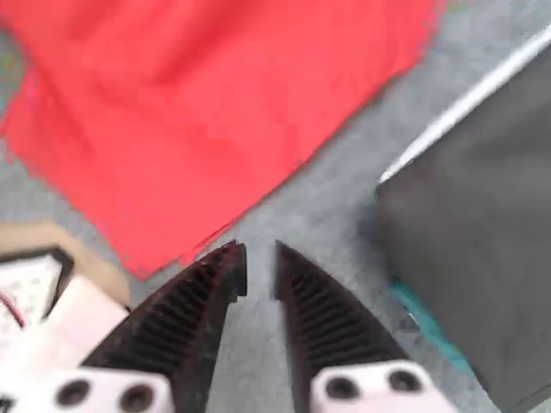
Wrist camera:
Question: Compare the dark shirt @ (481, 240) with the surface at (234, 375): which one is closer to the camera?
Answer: The dark shirt @ (481, 240)

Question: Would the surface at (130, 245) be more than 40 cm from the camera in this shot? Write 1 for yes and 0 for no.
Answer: 0

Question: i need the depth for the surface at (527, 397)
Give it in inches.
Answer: 9 in

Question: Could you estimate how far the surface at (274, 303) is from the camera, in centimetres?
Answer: 25 cm

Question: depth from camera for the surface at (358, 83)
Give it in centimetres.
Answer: 22 cm

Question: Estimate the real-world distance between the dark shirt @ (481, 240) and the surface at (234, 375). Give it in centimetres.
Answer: 18 cm

